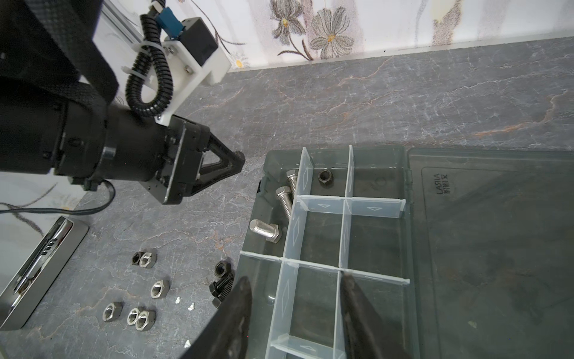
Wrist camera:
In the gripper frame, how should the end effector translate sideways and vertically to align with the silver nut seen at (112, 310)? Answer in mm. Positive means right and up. -300, -252
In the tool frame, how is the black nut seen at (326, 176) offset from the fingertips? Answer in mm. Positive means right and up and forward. +53, -57, +221
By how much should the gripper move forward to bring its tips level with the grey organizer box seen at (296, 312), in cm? 9.1
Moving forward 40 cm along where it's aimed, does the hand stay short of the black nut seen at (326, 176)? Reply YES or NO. NO
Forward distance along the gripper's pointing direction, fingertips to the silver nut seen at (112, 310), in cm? 14.1
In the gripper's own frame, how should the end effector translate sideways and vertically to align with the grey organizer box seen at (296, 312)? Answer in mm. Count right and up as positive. +5, -167
